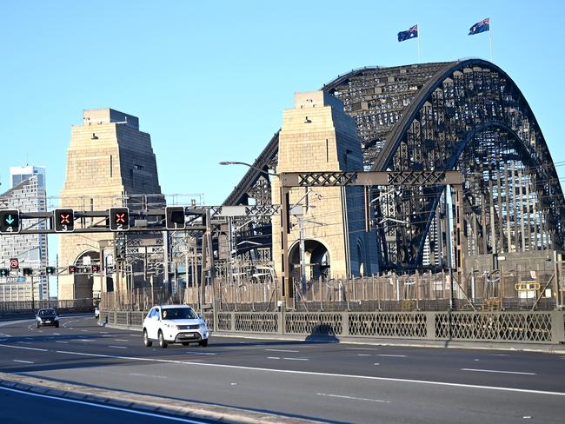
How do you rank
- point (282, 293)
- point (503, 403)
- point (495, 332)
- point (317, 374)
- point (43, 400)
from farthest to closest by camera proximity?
1. point (282, 293)
2. point (495, 332)
3. point (317, 374)
4. point (43, 400)
5. point (503, 403)

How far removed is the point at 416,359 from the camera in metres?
30.5

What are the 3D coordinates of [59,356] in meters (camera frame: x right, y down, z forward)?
(-8.03, 5.21, 37.03)

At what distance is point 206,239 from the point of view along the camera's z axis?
6812 centimetres

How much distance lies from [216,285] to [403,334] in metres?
22.3

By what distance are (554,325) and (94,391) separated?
1842 cm

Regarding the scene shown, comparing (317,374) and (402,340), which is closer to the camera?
(317,374)

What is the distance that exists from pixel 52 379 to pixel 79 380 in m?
1.13

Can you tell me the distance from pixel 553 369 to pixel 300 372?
6216 millimetres

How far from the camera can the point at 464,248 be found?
55062 millimetres

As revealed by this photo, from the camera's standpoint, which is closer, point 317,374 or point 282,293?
point 317,374

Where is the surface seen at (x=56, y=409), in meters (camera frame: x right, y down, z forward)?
(-4.20, 3.66, 19.05)

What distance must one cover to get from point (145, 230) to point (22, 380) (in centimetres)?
4216

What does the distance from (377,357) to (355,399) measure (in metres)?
12.8

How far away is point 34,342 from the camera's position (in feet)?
171

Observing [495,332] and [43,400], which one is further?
[495,332]

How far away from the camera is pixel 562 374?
75.5 ft

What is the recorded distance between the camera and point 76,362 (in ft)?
108

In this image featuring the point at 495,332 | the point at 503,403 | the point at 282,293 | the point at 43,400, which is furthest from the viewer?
the point at 282,293

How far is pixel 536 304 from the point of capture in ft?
122

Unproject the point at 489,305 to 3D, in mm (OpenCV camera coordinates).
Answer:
(8395, 3784, 41625)

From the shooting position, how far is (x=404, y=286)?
49688mm

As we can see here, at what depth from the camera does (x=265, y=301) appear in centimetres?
5694
